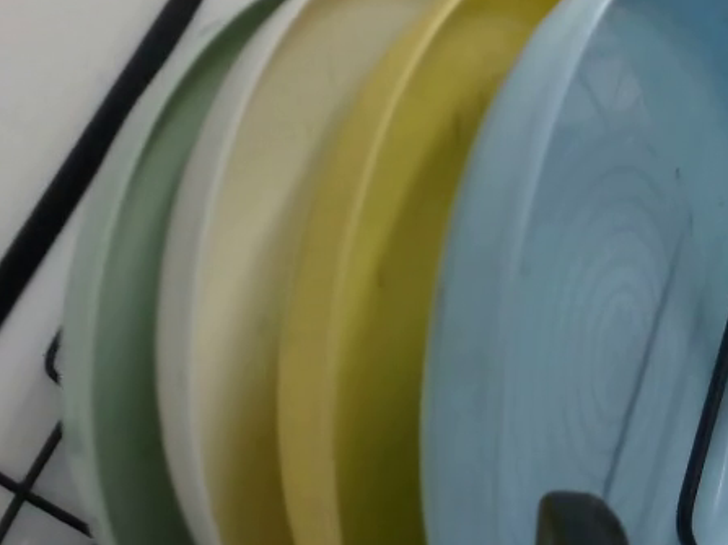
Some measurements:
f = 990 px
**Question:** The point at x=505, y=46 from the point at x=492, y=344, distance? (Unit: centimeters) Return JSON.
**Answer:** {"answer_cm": 9}

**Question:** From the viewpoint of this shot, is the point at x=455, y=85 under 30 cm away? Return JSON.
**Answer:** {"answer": true}

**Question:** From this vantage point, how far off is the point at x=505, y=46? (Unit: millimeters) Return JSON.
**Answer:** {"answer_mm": 215}

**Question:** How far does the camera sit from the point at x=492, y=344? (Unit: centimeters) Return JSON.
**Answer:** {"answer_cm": 15}

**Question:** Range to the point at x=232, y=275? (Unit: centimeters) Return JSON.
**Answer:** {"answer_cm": 18}

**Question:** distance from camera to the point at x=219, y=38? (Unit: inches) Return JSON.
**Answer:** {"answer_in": 8}

